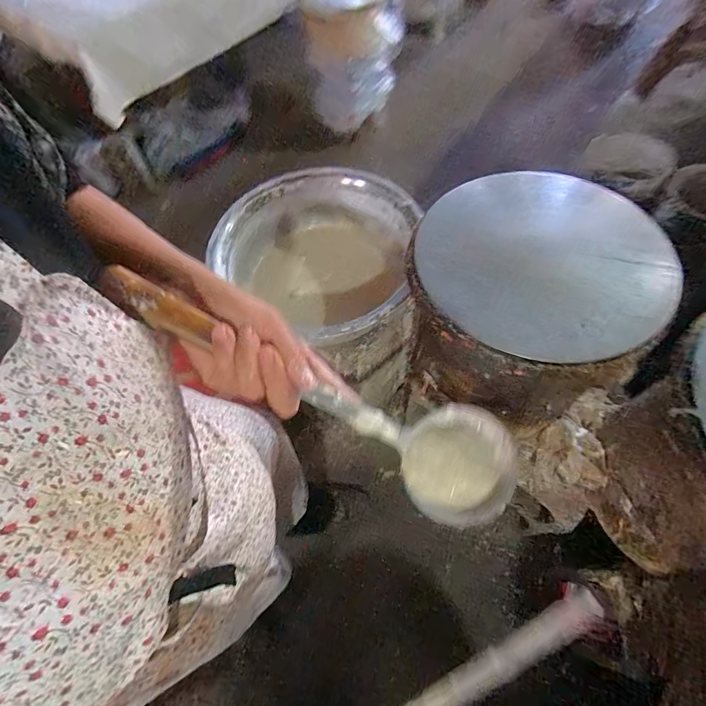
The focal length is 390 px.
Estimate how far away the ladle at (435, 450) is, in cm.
31.4
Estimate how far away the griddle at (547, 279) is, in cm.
62.9
